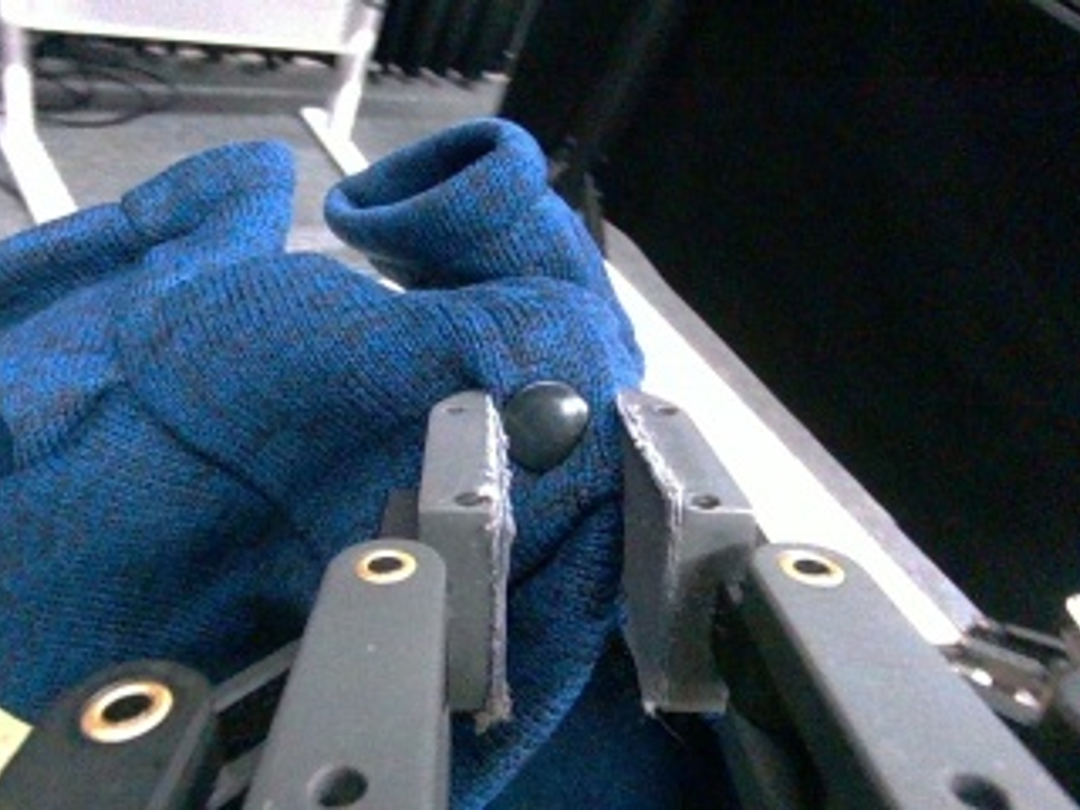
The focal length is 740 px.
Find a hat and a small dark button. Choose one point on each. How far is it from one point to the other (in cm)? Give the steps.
Hat: pixel (248, 440), depth ~ 10.6 cm
Small dark button: pixel (545, 420), depth ~ 10.1 cm
Gap across the image ~ 4.3 cm
Depth gap = 10.6 - 10.1 = 0.5 cm
Straight-line distance = sqrt(gap across the image**2 + depth gap**2) = sqrt(4.3**2 + 0.5**2) = 4.3 cm
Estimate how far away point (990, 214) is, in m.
1.022
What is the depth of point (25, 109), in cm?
147.5
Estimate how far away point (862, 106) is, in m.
1.153
